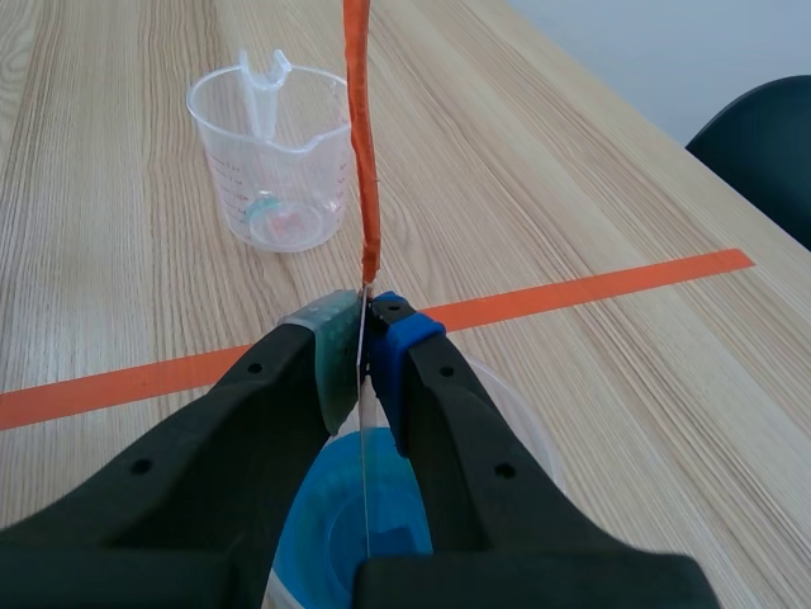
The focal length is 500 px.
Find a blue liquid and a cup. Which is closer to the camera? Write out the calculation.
Blue liquid: pixel (346, 534), depth ≈ 18.1 cm
Cup: pixel (278, 155), depth ≈ 23.9 cm
Depths: 18.1 < 23.9
Answer: blue liquid
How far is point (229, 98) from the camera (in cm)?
28.7
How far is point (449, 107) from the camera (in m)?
0.47
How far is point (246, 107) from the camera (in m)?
0.30
